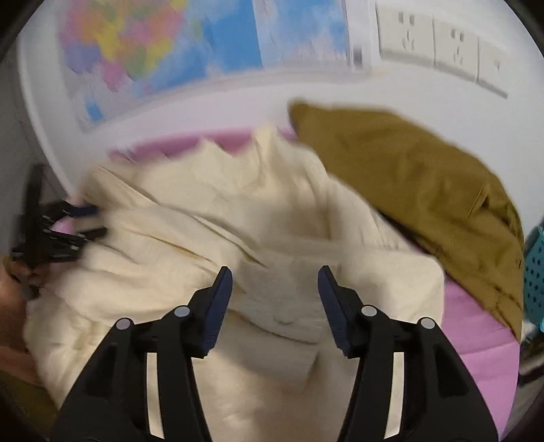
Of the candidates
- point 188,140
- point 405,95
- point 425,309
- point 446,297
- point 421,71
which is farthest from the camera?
point 188,140

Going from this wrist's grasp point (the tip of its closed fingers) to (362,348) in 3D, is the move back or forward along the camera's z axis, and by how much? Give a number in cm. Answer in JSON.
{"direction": "back", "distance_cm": 6.9}

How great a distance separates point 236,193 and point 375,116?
24.3cm

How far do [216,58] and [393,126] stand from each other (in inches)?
13.01

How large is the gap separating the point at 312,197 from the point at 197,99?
0.347m

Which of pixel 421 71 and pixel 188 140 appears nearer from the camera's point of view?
pixel 421 71

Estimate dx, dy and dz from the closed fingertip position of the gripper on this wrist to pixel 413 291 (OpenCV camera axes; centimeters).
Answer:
(10.8, 1.7, 0.3)

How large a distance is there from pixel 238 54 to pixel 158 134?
317 millimetres

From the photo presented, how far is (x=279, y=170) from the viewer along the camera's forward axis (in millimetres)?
282

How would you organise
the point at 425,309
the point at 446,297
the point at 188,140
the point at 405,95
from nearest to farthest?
the point at 425,309
the point at 446,297
the point at 405,95
the point at 188,140

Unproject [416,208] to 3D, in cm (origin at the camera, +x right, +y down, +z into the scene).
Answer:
(14.4, -1.4, 17.8)

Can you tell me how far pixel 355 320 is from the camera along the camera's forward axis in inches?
2.77

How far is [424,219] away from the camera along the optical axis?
6.81 inches

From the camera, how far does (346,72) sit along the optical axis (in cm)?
26.8

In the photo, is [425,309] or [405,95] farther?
[405,95]

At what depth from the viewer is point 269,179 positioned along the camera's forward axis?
0.293 metres

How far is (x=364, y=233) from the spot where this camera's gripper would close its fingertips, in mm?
103

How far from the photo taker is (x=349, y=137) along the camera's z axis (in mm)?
265

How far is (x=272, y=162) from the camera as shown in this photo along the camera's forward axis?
0.299 meters

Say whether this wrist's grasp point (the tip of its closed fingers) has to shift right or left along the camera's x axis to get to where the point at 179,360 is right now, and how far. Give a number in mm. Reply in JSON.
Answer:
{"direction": "left", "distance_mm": 29}

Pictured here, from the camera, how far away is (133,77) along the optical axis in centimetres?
34.4

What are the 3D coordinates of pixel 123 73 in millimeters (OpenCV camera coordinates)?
(-386, -385, 337)

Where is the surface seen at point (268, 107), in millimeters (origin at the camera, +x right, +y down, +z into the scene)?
(-10, -222, 366)

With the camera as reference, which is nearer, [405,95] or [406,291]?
[406,291]

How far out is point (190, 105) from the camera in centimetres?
39.3

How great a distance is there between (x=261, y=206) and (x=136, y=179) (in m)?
0.248

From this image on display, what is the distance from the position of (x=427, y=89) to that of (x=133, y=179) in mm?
542
